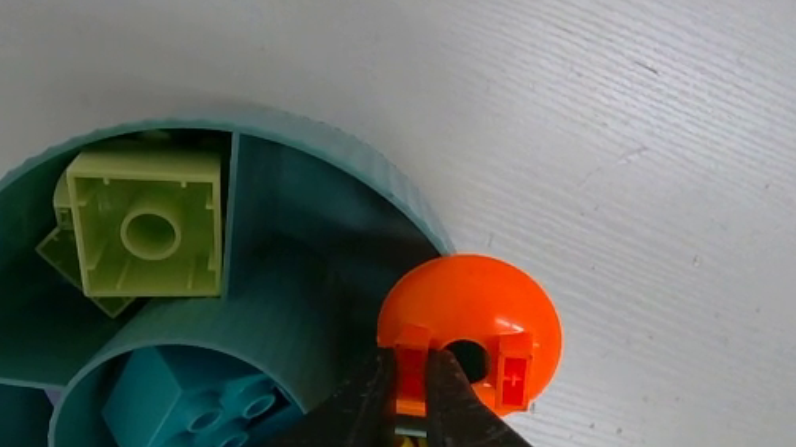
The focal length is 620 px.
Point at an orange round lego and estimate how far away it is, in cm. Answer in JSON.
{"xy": [460, 301], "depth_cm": 15.3}
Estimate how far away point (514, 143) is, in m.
0.24
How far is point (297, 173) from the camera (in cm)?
22.1
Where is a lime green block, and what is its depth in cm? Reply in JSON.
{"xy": [151, 230], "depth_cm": 14.9}
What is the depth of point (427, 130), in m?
0.24
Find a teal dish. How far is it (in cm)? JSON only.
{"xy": [317, 146], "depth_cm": 14.9}
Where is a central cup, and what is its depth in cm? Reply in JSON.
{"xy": [264, 325], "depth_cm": 15.3}
